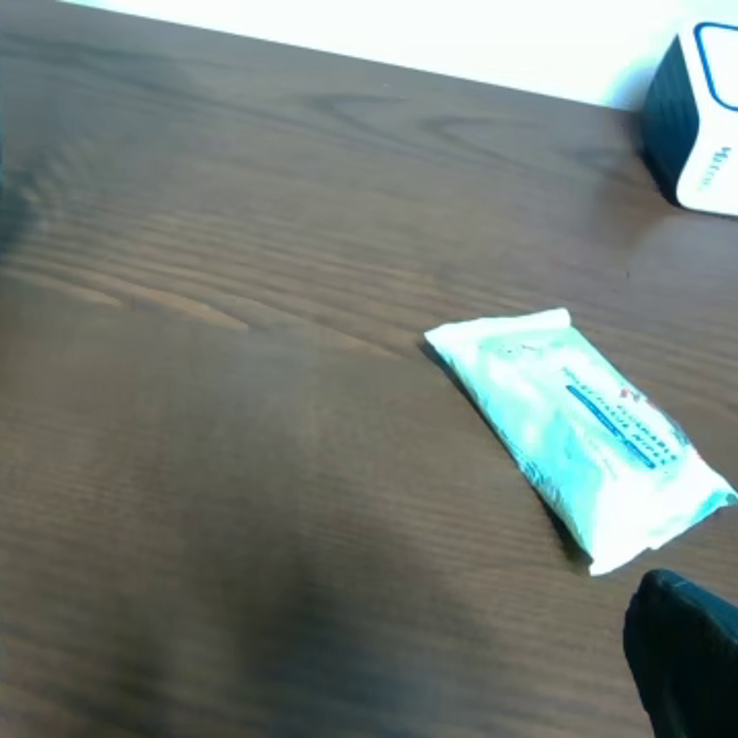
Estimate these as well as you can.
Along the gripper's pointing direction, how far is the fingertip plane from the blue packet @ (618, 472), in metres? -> 0.135 m
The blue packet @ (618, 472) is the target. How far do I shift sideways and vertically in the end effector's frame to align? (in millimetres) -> 117 mm right; 71 mm down
